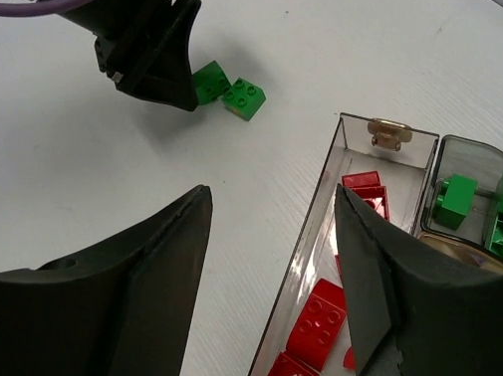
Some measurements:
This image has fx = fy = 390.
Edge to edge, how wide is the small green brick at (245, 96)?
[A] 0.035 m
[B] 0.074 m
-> A
